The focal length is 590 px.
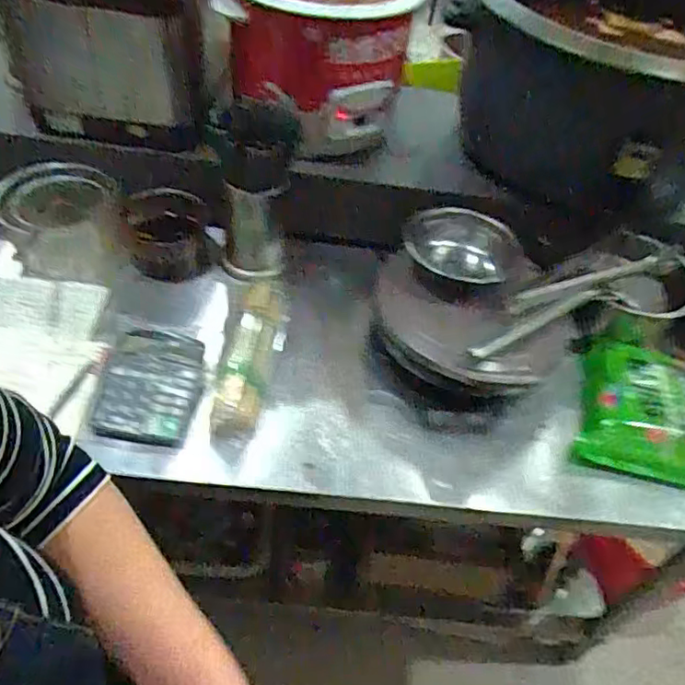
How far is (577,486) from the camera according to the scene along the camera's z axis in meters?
0.73

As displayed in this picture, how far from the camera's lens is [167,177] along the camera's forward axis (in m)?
0.90

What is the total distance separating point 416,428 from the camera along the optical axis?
77.3cm

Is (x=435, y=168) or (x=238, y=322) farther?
(x=435, y=168)

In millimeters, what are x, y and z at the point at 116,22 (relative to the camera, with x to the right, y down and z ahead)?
(-288, -408, 748)

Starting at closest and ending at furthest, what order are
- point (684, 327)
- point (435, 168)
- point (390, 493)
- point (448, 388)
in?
point (390, 493)
point (448, 388)
point (684, 327)
point (435, 168)

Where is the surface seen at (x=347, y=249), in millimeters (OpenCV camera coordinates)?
(8, -151, 945)

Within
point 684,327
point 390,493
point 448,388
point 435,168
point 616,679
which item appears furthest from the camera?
point 616,679

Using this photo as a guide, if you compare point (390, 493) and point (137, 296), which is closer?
point (390, 493)

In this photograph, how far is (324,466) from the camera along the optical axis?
0.72 metres

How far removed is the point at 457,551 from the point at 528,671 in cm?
39.2

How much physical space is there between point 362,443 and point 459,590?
0.55m

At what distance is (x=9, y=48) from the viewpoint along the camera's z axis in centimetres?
85.7

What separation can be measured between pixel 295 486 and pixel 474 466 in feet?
0.74

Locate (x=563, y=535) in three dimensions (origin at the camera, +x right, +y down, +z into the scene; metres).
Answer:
(0.409, 0.356, 1.084)

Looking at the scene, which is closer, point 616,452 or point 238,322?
point 616,452

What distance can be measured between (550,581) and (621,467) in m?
0.47

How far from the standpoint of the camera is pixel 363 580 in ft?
3.65

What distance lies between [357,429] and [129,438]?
28.3 cm

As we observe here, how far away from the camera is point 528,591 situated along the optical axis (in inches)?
44.17

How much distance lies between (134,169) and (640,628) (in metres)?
1.38

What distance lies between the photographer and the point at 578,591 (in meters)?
1.12

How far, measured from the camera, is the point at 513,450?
2.511 feet
